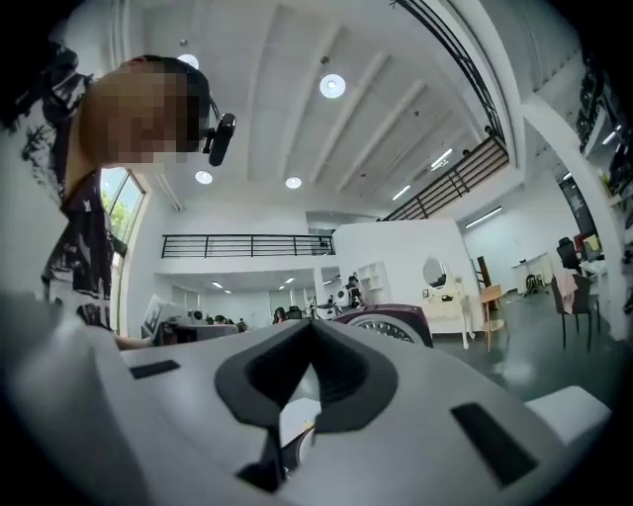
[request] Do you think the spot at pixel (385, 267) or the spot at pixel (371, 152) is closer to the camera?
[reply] the spot at pixel (385, 267)
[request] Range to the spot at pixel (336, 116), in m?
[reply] 3.86m
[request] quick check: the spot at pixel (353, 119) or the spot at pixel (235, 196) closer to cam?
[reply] the spot at pixel (353, 119)
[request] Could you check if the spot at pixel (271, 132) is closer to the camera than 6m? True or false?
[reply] true
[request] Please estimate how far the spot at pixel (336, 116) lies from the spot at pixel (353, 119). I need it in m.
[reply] 0.58m
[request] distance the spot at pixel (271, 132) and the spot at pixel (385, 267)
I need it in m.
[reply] 5.29m
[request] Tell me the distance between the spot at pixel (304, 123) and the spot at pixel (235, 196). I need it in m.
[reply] 3.68m
